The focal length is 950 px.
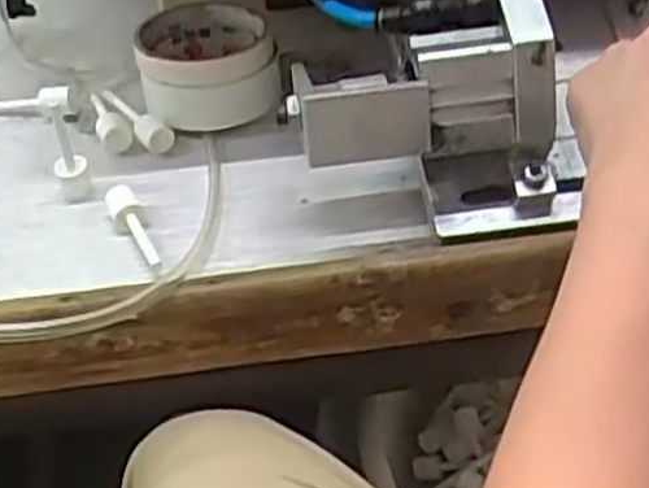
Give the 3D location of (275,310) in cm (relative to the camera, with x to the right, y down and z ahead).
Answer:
(-2.6, 3.5, 49.7)

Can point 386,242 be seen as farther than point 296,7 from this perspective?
No

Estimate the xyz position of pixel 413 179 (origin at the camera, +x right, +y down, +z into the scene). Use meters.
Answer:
(0.052, -0.037, 0.555)

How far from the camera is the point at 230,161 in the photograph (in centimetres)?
57.7

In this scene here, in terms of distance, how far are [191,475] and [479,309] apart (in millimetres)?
176

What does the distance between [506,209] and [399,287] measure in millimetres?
69

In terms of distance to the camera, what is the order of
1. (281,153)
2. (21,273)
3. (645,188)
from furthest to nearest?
(281,153), (21,273), (645,188)

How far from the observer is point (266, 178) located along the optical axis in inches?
22.01

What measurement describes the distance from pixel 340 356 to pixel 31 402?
17.4 centimetres

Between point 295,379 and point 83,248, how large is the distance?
0.469 ft

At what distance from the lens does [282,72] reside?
0.59m

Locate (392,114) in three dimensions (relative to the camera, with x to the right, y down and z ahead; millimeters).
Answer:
(33, -62, 459)

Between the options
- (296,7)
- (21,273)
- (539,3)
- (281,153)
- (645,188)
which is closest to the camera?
(645,188)

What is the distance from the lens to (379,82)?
1.532 feet

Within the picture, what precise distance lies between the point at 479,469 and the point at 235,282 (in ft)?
0.95

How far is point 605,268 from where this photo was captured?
0.35m

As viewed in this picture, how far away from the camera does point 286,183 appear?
0.55 meters

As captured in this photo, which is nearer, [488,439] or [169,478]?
[169,478]

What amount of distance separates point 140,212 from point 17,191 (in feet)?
0.31

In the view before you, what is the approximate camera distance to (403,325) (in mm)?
514

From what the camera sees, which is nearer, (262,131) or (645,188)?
(645,188)

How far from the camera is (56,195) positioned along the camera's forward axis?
0.56 m

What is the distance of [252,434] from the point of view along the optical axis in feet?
1.69
